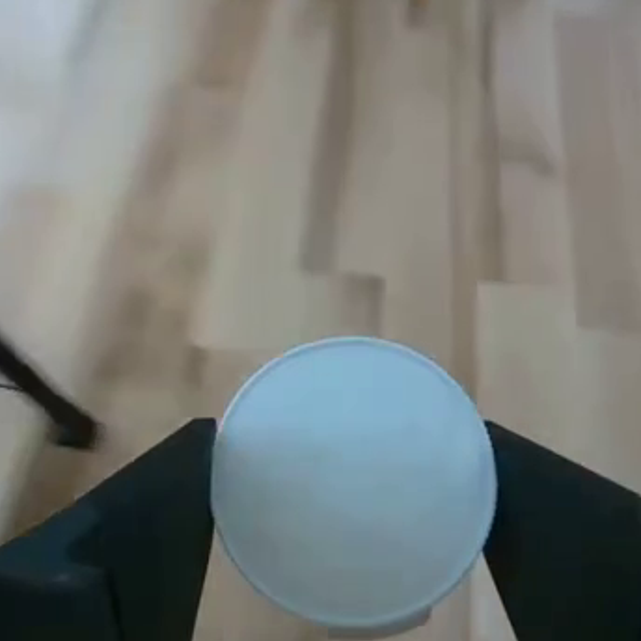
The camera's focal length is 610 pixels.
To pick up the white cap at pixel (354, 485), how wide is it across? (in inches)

about 1.8 in

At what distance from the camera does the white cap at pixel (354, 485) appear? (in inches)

about 3.7 in

